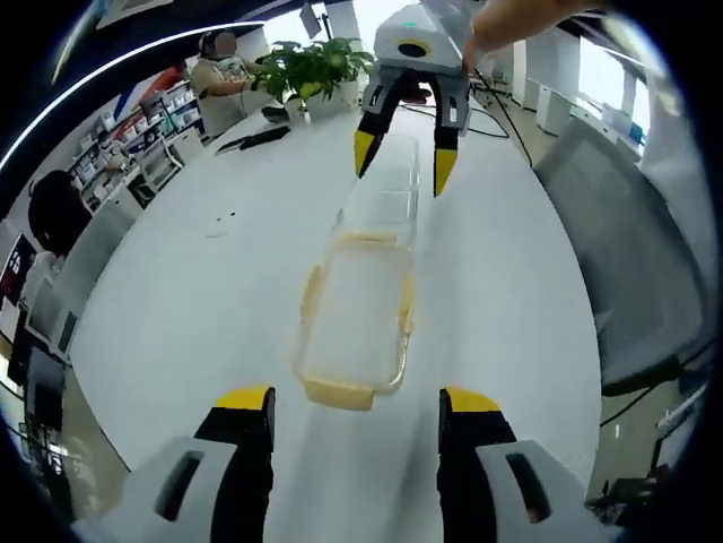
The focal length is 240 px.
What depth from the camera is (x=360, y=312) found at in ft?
0.817

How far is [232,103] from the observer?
1041 millimetres

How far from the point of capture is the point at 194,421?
197 mm

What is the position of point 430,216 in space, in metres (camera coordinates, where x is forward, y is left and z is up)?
(0.316, -0.103, 0.089)

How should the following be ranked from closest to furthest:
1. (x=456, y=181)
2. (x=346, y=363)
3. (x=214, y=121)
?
(x=346, y=363) < (x=456, y=181) < (x=214, y=121)

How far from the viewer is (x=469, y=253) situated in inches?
10.66

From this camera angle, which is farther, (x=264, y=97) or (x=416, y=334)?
(x=264, y=97)

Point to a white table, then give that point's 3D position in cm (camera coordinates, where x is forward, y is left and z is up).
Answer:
(215, 282), at (31.2, 21.2, -0.3)

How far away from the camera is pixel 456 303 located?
0.780ft

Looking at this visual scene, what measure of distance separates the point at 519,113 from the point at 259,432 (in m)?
4.666

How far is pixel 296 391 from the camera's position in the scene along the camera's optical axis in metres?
0.211

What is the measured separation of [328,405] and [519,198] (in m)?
0.408

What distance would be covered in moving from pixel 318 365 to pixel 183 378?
0.631 ft

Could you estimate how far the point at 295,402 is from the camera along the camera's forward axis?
0.205 meters

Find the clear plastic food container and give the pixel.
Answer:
[359, 311]

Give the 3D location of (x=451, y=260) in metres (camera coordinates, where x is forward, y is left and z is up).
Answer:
(0.269, -0.112, 0.023)

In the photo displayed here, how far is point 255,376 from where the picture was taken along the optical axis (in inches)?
8.87

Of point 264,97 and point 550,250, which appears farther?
point 264,97

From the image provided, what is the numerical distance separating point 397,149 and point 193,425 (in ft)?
1.913
